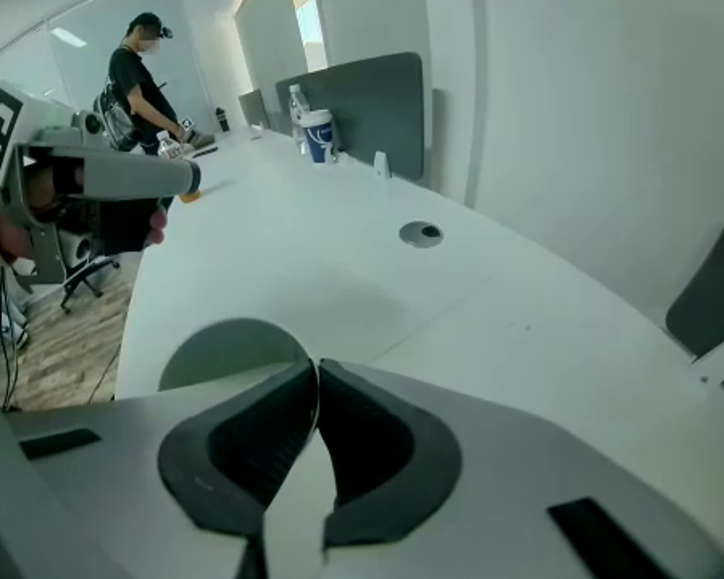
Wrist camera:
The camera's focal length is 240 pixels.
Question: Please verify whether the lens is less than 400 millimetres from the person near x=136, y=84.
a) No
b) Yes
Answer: a

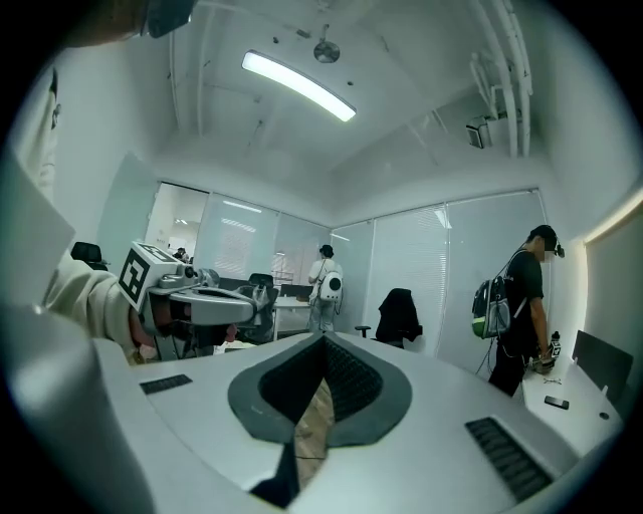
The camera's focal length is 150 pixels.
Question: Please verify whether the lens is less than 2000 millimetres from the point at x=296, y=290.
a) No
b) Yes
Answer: a

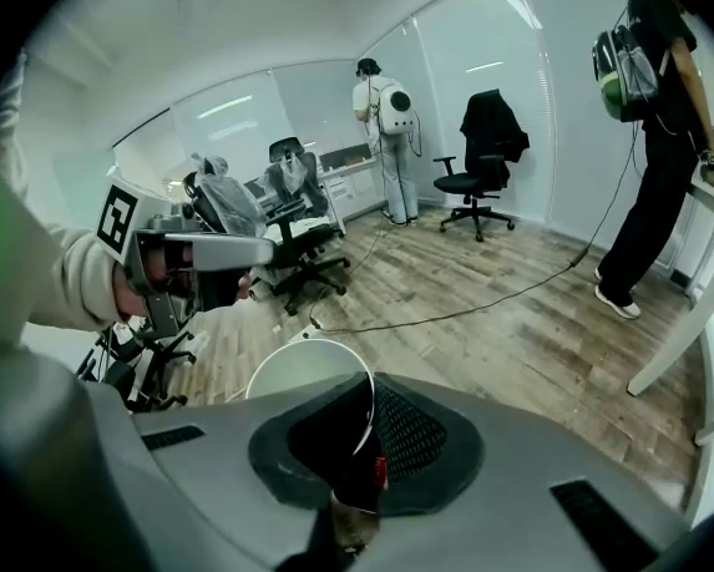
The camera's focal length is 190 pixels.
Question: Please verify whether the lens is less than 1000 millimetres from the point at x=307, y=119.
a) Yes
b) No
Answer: b

